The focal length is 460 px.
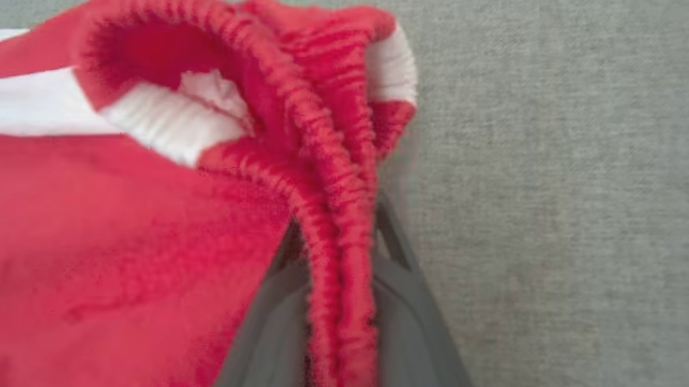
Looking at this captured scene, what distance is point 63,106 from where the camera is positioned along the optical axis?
0.142 m

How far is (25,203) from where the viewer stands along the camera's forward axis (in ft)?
0.448

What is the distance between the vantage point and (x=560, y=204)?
11.5 centimetres

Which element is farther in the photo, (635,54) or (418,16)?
(418,16)

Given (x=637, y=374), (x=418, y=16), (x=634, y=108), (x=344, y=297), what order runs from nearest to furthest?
(x=344, y=297)
(x=637, y=374)
(x=634, y=108)
(x=418, y=16)

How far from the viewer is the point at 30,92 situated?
149 millimetres

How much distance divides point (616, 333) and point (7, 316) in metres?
0.156

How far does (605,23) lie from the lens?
0.132 meters

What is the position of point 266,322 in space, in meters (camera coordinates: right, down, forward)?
(-0.013, 0.020, 0.072)

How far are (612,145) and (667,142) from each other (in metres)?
0.013

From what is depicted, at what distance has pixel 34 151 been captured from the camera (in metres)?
0.148

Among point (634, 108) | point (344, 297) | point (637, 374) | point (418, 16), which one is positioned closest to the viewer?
point (344, 297)

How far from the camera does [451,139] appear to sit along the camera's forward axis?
13.0 centimetres

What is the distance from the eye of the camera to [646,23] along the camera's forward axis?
12.9 cm

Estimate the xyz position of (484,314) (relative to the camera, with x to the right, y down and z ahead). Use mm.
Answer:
(34, 30, 110)

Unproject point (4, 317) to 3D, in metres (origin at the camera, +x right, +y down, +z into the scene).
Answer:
(-0.093, 0.034, 0.125)

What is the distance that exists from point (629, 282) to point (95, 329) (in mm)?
132

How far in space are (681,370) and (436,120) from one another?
8.5cm

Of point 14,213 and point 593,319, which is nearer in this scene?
point 593,319

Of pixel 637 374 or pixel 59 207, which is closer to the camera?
pixel 637 374

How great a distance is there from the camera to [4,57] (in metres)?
0.158

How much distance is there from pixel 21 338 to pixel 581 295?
142 mm
